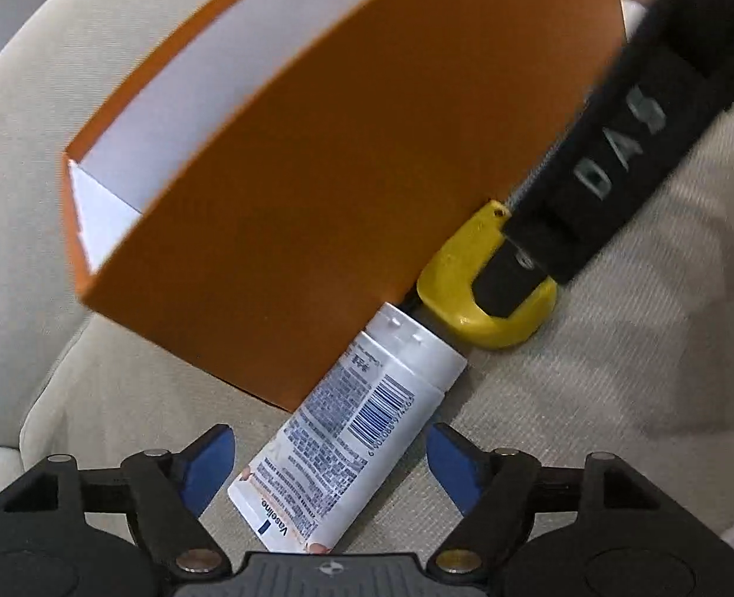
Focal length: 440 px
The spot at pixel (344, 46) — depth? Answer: Depth: 5.2 in.
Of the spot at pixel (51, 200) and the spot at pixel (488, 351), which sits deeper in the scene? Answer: The spot at pixel (51, 200), I'd say.
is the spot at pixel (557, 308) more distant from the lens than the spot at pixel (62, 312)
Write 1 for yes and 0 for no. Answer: 0
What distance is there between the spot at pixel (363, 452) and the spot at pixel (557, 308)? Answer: About 4.5 in.
